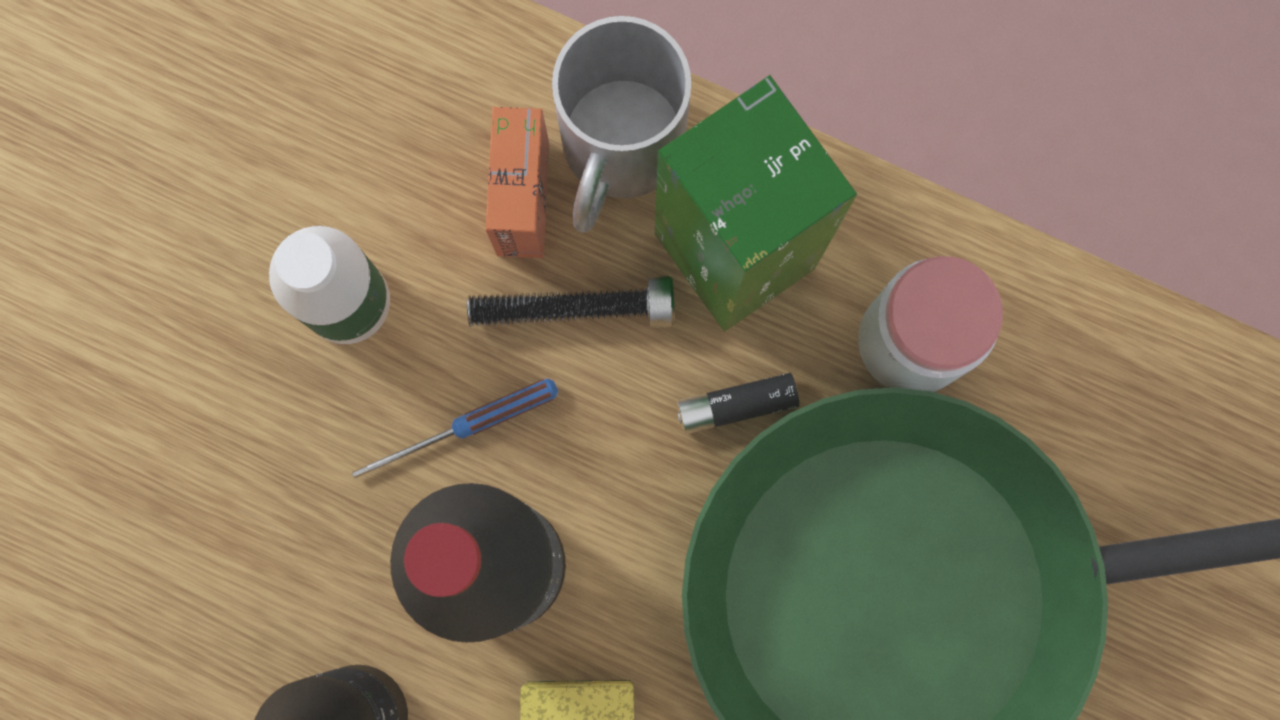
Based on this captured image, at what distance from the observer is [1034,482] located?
37.47 inches

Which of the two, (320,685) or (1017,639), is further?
(1017,639)

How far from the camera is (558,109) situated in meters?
0.895

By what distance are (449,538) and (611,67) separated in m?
0.396

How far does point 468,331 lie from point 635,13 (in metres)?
0.864

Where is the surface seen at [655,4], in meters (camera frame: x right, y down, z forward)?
(0.017, -0.383, 1.776)

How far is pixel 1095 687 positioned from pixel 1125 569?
83 mm

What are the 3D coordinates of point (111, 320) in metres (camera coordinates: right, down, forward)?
(-0.319, -0.024, 0.994)

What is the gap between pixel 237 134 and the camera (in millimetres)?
1009

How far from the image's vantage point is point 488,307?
971 millimetres

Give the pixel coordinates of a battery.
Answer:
(738,403)

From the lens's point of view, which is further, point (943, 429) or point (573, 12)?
point (573, 12)

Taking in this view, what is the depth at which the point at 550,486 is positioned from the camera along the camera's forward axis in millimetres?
980

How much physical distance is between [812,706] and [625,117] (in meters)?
0.369

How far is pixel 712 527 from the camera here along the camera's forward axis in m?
0.945

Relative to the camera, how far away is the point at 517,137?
929 mm

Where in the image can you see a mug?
(618,105)

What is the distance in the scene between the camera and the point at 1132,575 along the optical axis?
36.60 inches

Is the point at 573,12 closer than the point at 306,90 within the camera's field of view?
No
